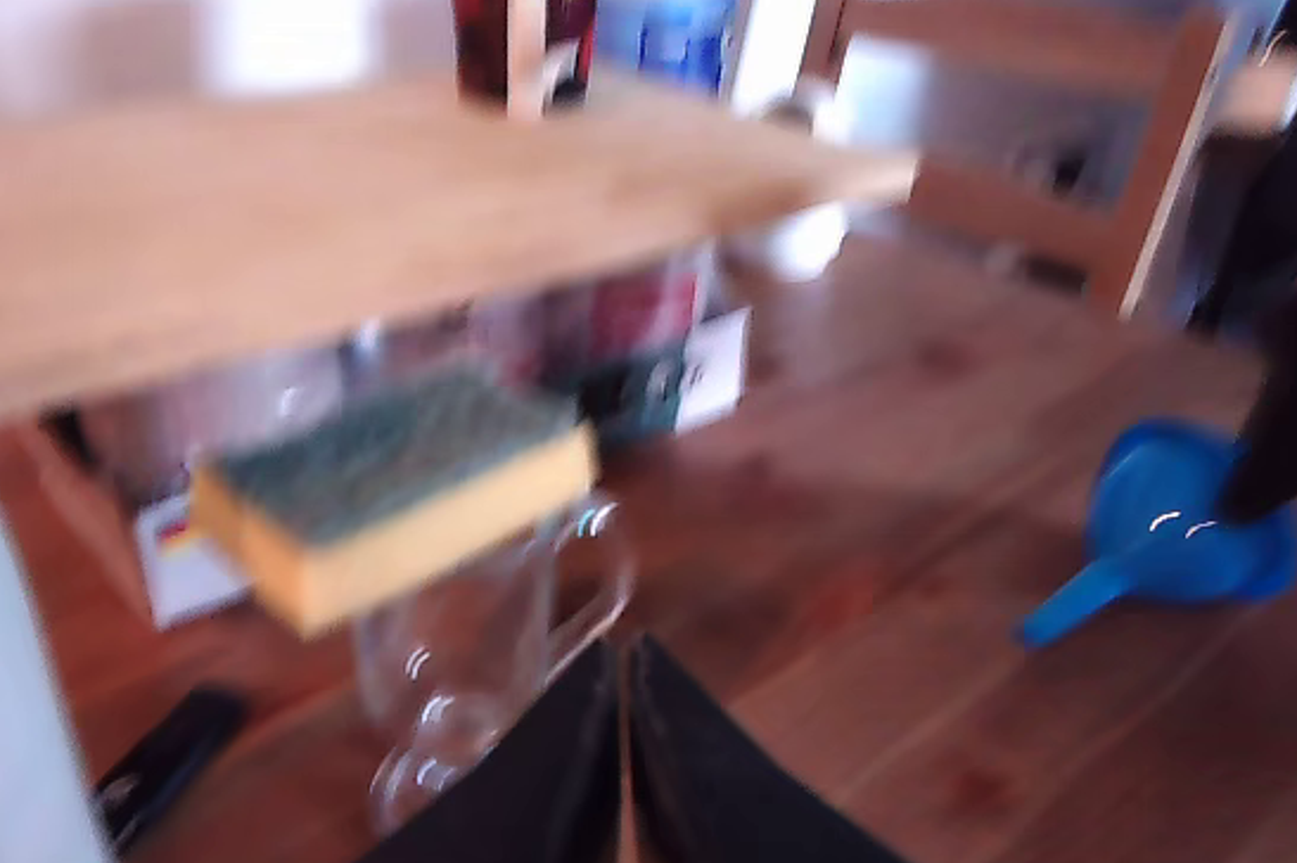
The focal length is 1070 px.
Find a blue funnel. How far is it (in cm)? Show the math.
Location: (1155, 537)
Edge pixels: (1129, 430), (1165, 601)
Apparent span = √((1165 − 1129)² + (601 − 430)²) = 175 px
Physical span ≈ 6.8 cm
Distance = focal length × physical span / apparent span = 1070 × 6.8 / 175 = 41.6 cm
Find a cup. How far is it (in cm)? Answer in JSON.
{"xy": [456, 655], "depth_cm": 31.6}
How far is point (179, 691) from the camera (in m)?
0.381
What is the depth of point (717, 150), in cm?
48.8
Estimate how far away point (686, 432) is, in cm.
53.9
